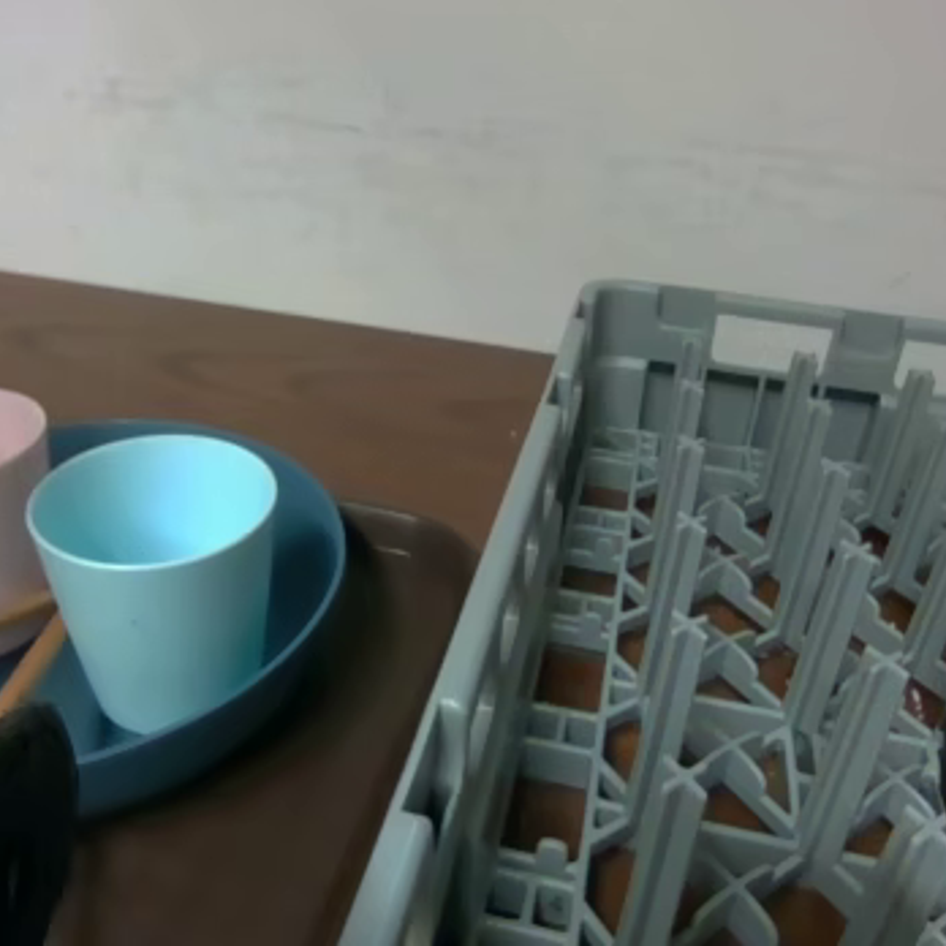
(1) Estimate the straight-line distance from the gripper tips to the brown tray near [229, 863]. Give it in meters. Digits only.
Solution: 0.21
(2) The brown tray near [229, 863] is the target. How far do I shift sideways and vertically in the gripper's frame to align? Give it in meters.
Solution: 0.08 left; 0.15 down
